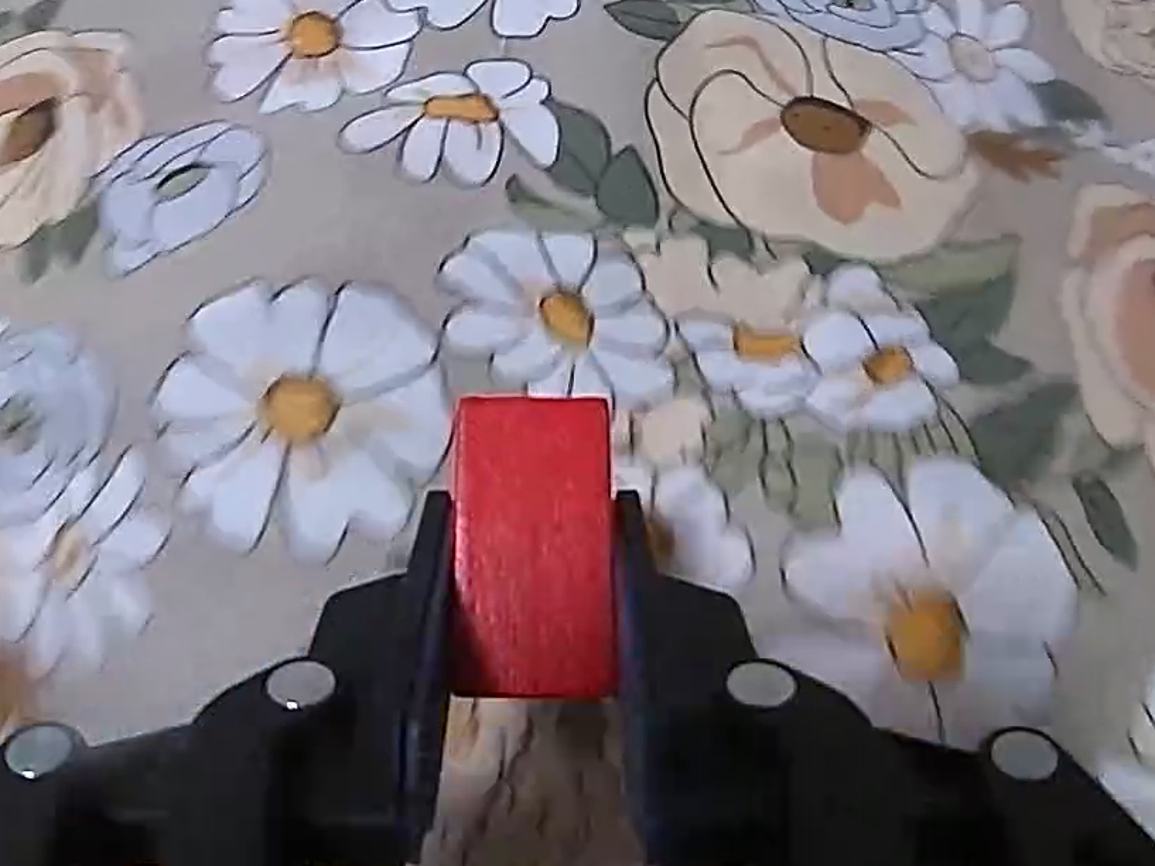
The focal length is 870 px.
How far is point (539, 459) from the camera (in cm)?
10.8
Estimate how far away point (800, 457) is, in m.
0.171
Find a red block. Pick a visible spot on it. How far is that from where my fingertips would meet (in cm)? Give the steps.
Where the fingertips would meet: at (538, 533), depth ~ 13.1 cm
Red block: at (533, 616), depth ~ 9.8 cm
Forward = object depth - fingertip depth = 9.8 - 13.1 = -3.3 cm
Right of the fingertips ~ 0.0 cm
Down from the fingertips ~ 0.2 cm
Straight-line distance = sqrt(forward**2 + right**2 + down**2) = sqrt((-3.3)**2 + 0.0**2 + 0.2**2) = 3.3 cm
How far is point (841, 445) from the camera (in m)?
0.172
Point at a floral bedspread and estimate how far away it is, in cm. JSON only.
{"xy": [824, 4], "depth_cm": 24.1}
